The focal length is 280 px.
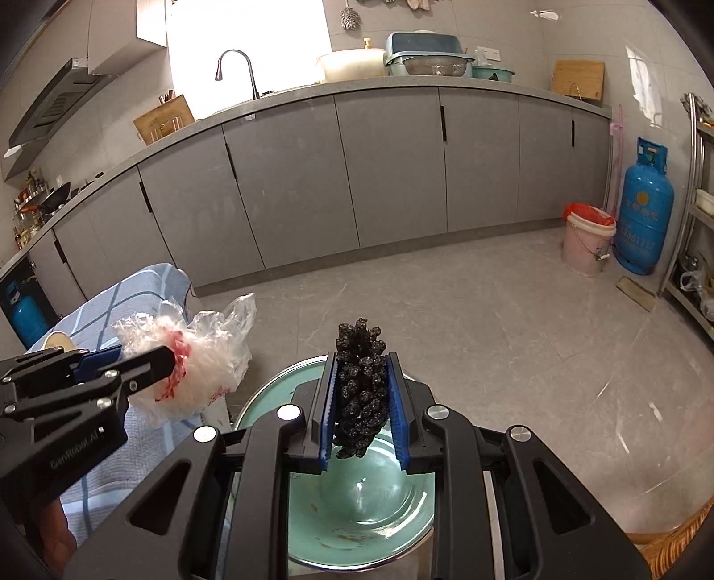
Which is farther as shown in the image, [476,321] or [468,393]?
[476,321]

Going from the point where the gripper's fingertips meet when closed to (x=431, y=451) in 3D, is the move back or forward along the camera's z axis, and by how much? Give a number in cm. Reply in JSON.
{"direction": "back", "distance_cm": 6.7}

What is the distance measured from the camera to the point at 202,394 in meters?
0.145

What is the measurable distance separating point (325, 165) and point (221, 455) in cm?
104.1

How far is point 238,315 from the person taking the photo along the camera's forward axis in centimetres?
18.4

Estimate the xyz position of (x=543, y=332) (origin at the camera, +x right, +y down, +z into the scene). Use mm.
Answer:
(616, 128, 756)

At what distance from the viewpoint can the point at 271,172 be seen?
3.068ft

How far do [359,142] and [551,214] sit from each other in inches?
43.79

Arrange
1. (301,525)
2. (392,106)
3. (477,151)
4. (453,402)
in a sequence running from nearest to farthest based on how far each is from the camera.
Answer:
(301,525)
(453,402)
(392,106)
(477,151)

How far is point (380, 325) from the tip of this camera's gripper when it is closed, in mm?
793

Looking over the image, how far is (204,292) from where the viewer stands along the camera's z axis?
3.922 feet

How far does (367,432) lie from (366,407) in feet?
0.036

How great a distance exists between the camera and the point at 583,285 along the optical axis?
87.9 centimetres

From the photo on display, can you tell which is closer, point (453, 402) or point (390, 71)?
point (453, 402)

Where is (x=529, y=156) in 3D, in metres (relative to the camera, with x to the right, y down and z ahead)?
(0.813, -0.650, 0.998)

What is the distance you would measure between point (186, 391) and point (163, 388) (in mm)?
15

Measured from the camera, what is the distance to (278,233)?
1083 mm

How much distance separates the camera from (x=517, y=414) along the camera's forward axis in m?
0.570

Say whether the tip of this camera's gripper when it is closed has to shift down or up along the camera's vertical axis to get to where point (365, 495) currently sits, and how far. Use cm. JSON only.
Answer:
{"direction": "down", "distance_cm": 19.2}

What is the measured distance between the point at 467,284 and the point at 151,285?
3.298ft

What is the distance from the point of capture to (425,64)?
0.815 metres

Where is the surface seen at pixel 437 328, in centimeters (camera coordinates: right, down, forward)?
(25.9, 11.3, 86.4)

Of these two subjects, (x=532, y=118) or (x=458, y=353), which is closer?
(x=458, y=353)

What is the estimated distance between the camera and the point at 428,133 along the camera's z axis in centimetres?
92.1

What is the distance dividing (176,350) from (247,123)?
980 mm

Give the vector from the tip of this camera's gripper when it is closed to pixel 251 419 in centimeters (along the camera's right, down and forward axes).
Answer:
(-11.3, 9.6, 12.5)

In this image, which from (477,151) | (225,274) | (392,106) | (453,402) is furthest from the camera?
(225,274)
